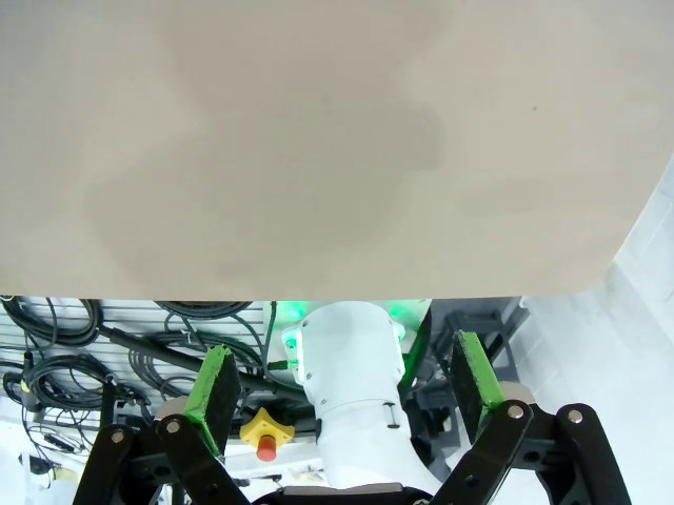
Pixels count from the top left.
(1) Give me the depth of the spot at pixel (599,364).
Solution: The spot at pixel (599,364) sits about 45.3 inches away.
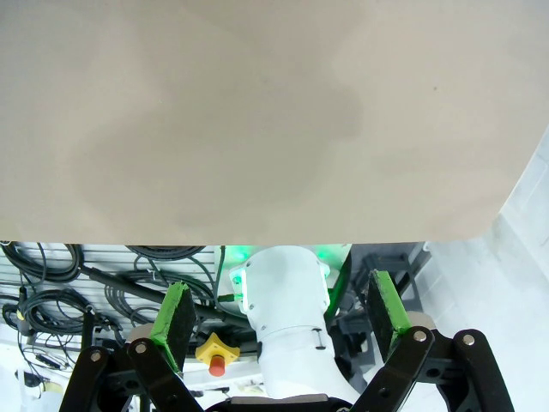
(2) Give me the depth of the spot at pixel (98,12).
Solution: The spot at pixel (98,12) sits about 6.3 inches away.
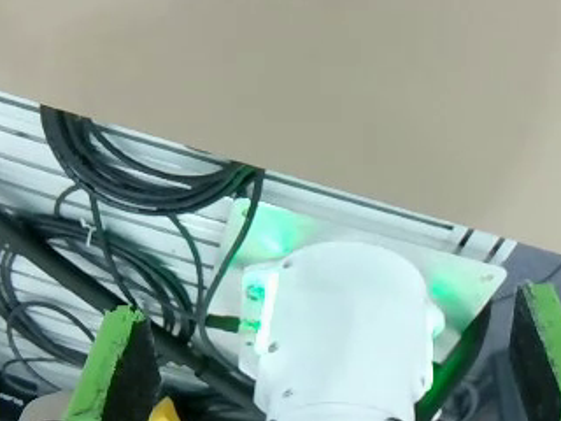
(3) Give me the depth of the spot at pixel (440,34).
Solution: The spot at pixel (440,34) sits about 9.8 inches away.
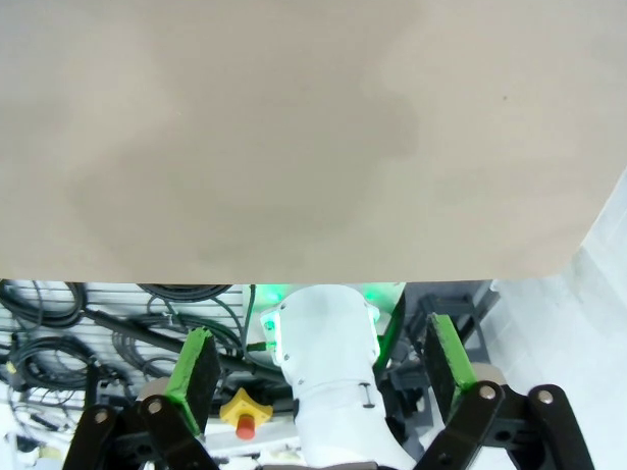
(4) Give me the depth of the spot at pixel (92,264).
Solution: The spot at pixel (92,264) sits about 11.0 inches away.
